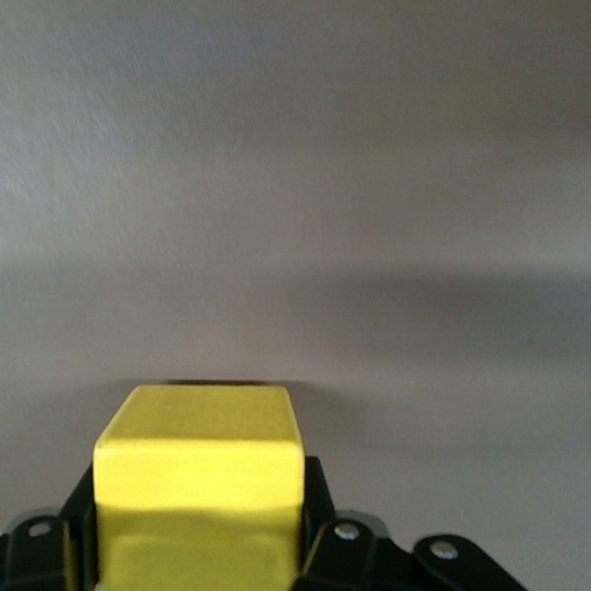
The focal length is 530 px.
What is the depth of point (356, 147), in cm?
16.9
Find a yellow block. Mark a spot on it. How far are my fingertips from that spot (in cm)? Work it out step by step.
Where the fingertips would meet: at (210, 486), depth: about 16.4 cm
Yellow block: at (197, 463), depth: about 12.4 cm
Forward = object depth - fingertip depth = 12.4 - 16.4 = -4.0 cm
Right of the fingertips: about 0.0 cm
Down from the fingertips: about -2.0 cm
Distance = sqrt(forward^2 + right^2 + down^2) = sqrt((-4.0)^2 + 0.0^2 + (-2.0)^2) = 4.5 cm
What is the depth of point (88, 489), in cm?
13.5
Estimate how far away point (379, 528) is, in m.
0.116
